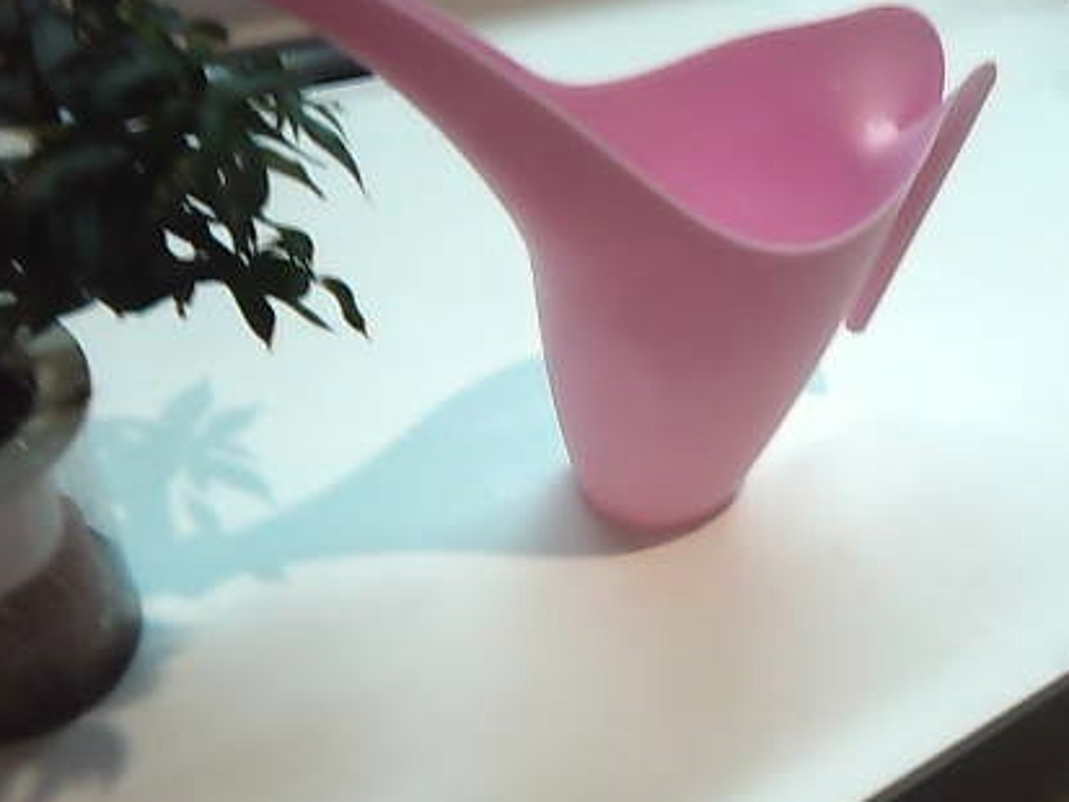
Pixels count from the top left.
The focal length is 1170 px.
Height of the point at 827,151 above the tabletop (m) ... 0.16
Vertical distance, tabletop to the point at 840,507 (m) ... 0.00
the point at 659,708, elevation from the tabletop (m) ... 0.00
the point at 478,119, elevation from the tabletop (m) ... 0.23
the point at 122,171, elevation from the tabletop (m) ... 0.26
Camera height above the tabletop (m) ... 0.42
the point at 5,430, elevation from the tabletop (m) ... 0.13
